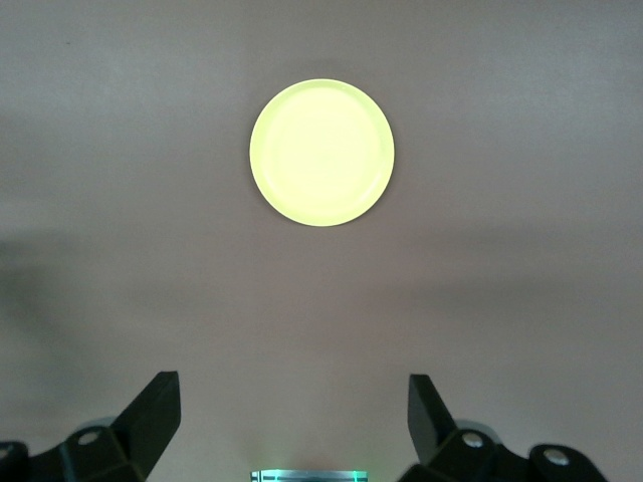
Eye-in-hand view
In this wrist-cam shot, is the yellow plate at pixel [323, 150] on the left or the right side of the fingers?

Right.

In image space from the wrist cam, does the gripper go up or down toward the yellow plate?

Up.

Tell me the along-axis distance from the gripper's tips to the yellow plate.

36.5 centimeters.

